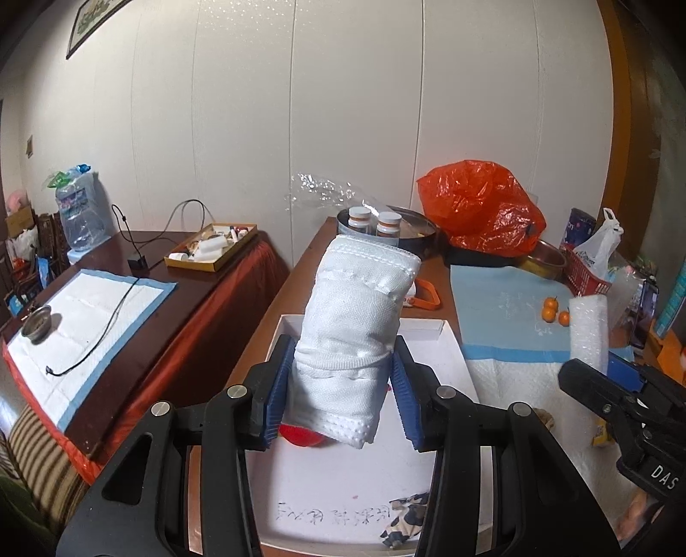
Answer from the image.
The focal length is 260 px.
Prompt: From the camera, how far is the white tray at (450, 343)?
(A) 0.159 m
(B) 0.350 m
(C) 0.769 m
Response: B

Prompt: please estimate depth for the spot at (239, 189)
(A) 0.852 m
(B) 1.763 m
Response: A

Prompt: Work out how far the rolled white towel at (356, 330) is from the camera's viewpoint.
(A) 0.034 m
(B) 0.095 m
(C) 0.057 m
(D) 0.160 m
Response: B

